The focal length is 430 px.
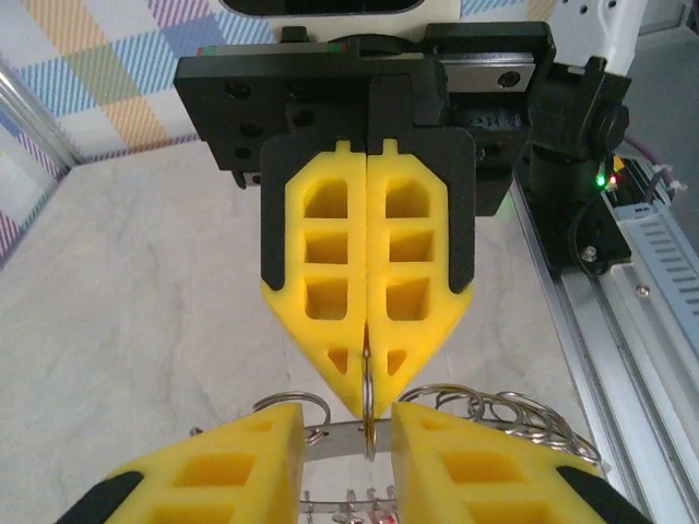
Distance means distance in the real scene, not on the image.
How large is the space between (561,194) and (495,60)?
0.333m

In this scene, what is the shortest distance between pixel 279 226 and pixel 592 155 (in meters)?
0.351

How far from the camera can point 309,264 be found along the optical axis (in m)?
0.100

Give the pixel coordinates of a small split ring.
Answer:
[370, 431]

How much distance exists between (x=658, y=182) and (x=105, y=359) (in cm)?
60.3

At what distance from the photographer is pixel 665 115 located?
19.03 inches

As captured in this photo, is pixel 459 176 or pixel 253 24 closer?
pixel 459 176

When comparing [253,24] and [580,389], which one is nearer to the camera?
[580,389]

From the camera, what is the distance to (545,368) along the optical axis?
34.0cm

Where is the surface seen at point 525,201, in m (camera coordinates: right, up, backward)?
(0.190, 0.065, -0.444)

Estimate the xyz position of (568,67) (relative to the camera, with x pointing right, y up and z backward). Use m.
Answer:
(0.176, 0.154, -0.332)

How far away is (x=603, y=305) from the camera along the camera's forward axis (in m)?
0.364

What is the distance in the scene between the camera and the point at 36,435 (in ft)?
1.376

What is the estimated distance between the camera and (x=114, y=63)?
681 mm

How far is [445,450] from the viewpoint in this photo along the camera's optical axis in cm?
7.0

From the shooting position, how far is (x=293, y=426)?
79mm

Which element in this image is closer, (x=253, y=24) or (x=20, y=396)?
(x=20, y=396)

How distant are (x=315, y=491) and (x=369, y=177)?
0.972 ft
